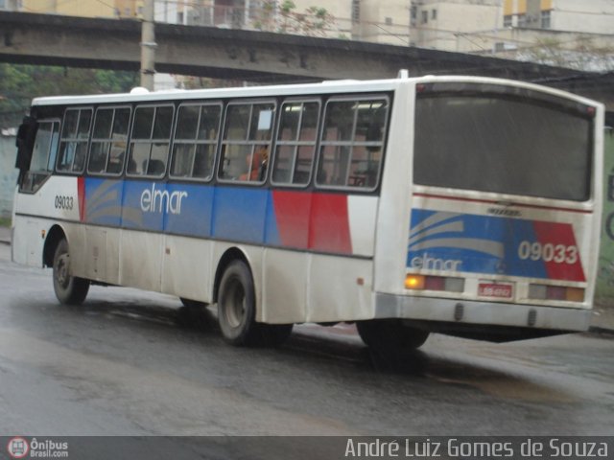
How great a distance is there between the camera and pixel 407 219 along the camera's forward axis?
1081cm

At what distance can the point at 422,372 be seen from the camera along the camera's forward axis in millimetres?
11867

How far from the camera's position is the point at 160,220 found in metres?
14.8

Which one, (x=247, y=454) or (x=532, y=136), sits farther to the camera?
(x=532, y=136)

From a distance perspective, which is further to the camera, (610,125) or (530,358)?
(610,125)

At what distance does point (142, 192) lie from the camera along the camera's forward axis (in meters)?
15.3

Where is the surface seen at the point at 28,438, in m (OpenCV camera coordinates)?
(-1.91, 1.43, 7.95)

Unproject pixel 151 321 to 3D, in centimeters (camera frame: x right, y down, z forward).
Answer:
(-208, 122, 1547)

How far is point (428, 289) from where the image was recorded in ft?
35.6

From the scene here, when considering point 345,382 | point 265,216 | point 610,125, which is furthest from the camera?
point 610,125

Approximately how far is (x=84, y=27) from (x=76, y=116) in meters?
22.8

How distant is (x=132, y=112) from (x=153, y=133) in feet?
2.35

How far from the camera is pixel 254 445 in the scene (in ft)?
25.8

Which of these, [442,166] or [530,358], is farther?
[530,358]

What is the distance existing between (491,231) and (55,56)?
30865mm

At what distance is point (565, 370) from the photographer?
1267 cm

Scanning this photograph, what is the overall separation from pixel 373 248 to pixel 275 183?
82.7 inches

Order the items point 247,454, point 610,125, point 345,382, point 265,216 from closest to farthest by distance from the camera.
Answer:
point 247,454, point 345,382, point 265,216, point 610,125

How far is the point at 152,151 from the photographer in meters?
15.2

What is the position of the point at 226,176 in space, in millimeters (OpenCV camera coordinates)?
(-944, -628, 13664)

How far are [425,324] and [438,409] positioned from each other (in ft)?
5.51

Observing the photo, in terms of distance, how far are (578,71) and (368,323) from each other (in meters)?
26.2

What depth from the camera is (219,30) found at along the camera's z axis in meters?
39.2
